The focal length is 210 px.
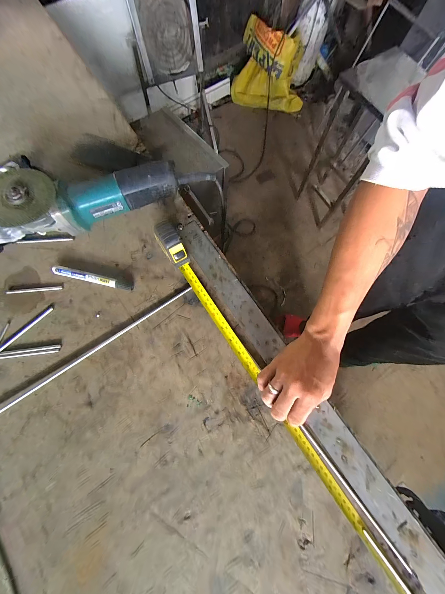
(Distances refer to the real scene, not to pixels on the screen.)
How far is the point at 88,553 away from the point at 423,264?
718mm

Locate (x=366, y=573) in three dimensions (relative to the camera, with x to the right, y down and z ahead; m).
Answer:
(0.189, 0.363, 0.267)

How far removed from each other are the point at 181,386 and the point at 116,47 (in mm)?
1628

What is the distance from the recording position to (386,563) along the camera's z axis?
0.892 ft

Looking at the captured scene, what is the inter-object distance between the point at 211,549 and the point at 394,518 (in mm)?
259

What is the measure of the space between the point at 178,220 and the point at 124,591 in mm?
556

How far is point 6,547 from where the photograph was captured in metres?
0.274

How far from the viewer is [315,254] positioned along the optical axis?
4.052 ft

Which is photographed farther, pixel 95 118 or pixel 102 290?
pixel 95 118

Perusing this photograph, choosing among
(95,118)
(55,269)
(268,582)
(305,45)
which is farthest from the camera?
(305,45)

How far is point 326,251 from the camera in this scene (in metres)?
1.229

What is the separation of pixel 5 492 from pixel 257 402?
0.376 meters

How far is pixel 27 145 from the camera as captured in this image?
452 mm

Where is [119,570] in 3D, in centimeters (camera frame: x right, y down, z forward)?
(-13.6, 36.0, 26.8)

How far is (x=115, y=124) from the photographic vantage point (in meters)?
0.472

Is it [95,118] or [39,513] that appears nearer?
[39,513]

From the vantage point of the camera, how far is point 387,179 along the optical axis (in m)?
0.231

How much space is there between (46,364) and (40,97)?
605mm

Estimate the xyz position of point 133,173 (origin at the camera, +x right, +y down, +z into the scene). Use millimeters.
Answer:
(-156, -217, 376)

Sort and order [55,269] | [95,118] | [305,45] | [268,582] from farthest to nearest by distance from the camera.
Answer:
[305,45] → [95,118] → [55,269] → [268,582]

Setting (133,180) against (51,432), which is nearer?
(51,432)

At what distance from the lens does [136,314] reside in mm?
366

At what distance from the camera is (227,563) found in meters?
0.269
